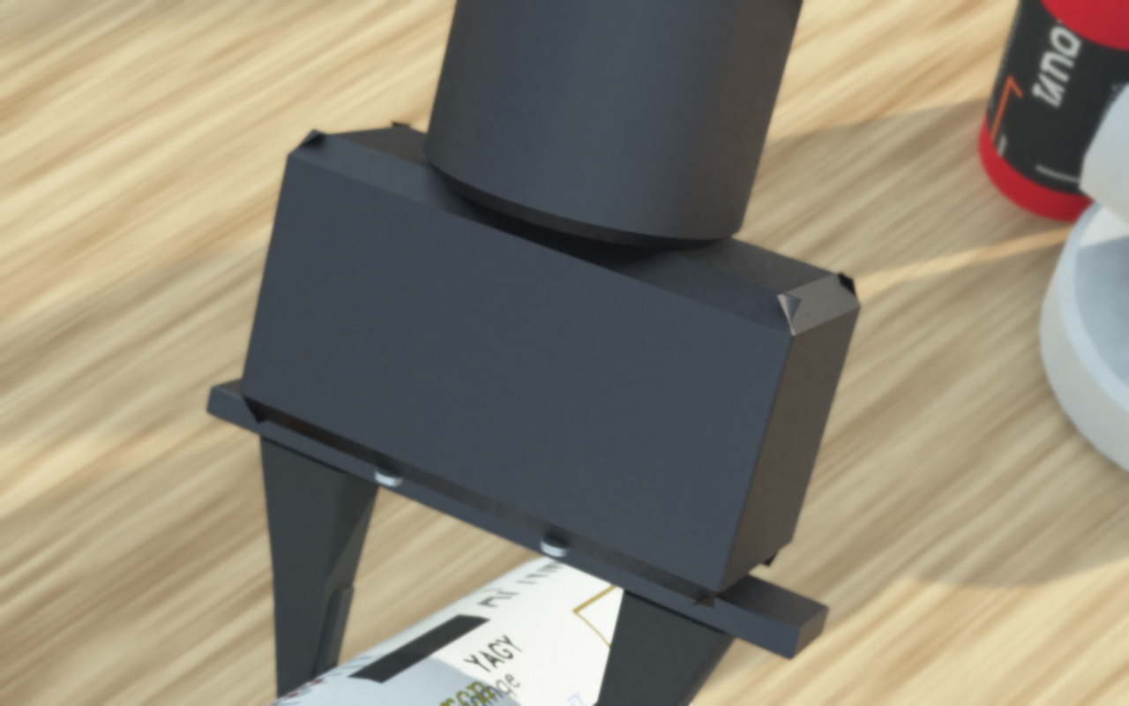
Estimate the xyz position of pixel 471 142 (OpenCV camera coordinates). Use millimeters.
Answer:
(-15, -34, 325)

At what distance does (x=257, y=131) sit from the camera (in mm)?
695

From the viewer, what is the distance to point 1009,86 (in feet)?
2.138

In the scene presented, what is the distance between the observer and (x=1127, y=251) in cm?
63.0

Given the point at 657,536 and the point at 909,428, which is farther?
the point at 909,428

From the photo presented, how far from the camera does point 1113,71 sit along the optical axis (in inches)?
24.11

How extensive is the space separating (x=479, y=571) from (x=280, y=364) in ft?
0.850

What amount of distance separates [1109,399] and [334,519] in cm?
31.4

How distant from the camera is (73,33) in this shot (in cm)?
71.8

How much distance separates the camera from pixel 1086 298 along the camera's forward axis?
62.0 cm

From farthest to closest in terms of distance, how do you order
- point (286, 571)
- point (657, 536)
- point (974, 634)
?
point (974, 634) → point (286, 571) → point (657, 536)

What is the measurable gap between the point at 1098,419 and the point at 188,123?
320 mm

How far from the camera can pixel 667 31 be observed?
31.2cm

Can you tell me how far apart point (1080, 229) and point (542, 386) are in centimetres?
34.6

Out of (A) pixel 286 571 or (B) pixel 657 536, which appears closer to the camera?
(B) pixel 657 536

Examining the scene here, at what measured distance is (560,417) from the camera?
335 mm

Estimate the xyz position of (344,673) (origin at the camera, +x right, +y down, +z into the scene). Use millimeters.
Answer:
(-39, 57, 357)

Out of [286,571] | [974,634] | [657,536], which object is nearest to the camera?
[657,536]

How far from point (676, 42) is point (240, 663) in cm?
33.1

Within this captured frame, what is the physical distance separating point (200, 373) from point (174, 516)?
0.051 meters

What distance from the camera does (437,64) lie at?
712 millimetres

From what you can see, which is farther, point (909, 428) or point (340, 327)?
point (909, 428)

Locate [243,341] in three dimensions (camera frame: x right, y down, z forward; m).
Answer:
(-0.103, -0.004, 0.650)
